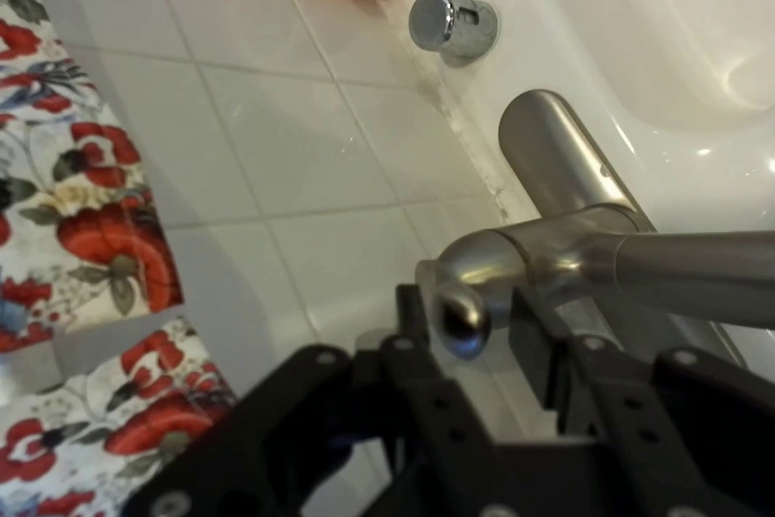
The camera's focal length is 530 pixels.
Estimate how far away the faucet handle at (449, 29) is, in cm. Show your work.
Actual span ≈ 7.1 cm
Edges: (409, 29), (497, 29)
Span in the image = 497 − 409 = 88 px
Depth = focal length × actual span / span in the image = 530 × 7.1 / 88 = 42.8 cm
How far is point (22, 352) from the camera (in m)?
0.16
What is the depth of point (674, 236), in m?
0.21
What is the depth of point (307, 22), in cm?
41.7
